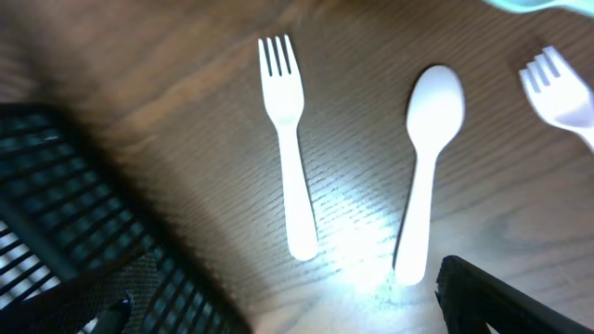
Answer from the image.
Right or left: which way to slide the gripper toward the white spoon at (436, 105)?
right
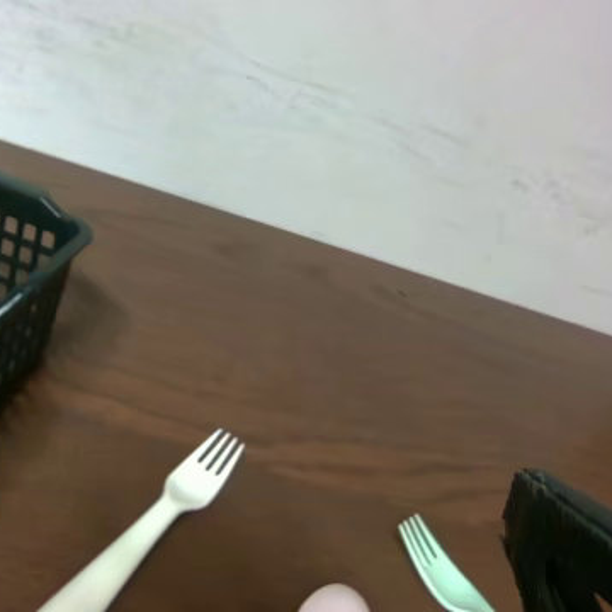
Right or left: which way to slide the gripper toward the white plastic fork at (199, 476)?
left
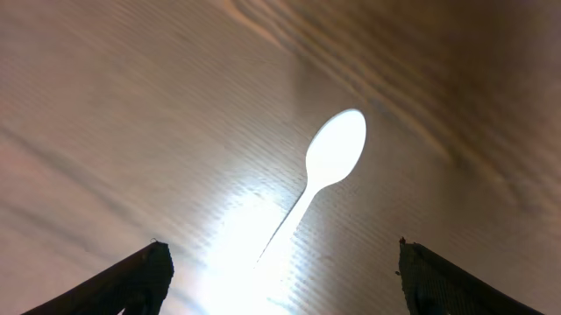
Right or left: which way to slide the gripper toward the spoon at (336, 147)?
right
